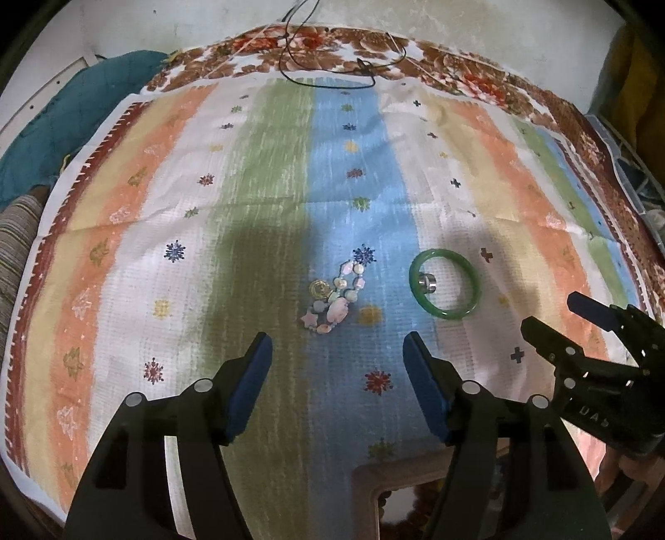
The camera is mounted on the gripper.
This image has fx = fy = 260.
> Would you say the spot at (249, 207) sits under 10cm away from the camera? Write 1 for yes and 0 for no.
0
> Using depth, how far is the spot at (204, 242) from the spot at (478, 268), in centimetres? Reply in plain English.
Going straight from the spot at (204, 242) to the spot at (478, 268) covers 28.3cm.
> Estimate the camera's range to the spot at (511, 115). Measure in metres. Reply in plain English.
The camera sees the spot at (511, 115) at a depth of 0.481m.
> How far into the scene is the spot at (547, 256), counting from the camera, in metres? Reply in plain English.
Seen from the camera, the spot at (547, 256) lies at a depth of 0.263m.
